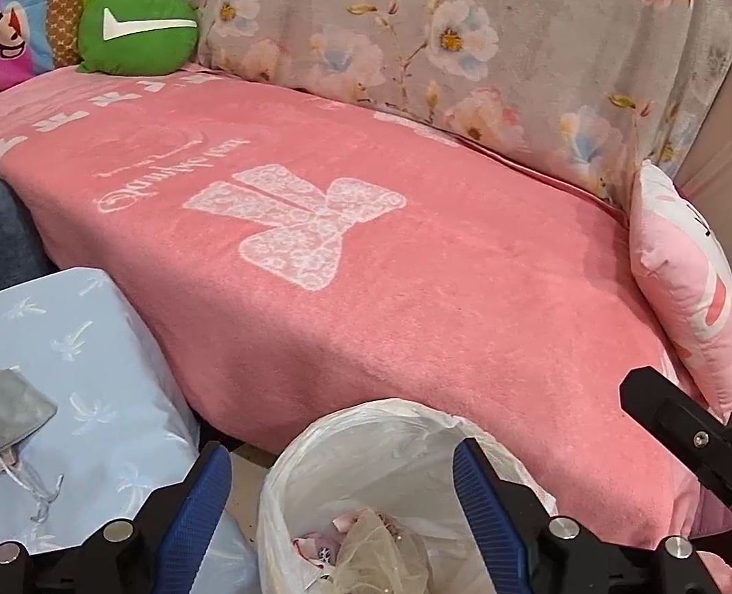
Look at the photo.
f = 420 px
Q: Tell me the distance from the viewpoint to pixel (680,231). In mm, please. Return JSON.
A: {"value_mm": 513}
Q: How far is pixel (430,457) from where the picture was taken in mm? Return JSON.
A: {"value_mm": 390}
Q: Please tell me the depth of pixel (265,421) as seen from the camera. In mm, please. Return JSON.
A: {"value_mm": 454}
